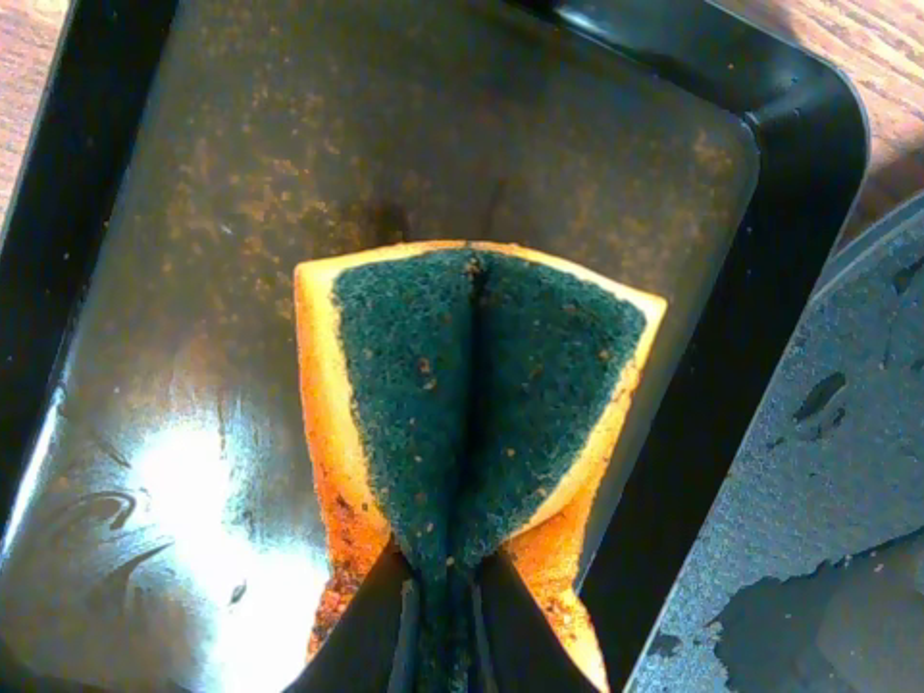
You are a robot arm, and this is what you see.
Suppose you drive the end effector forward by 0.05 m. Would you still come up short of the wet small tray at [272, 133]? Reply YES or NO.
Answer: YES
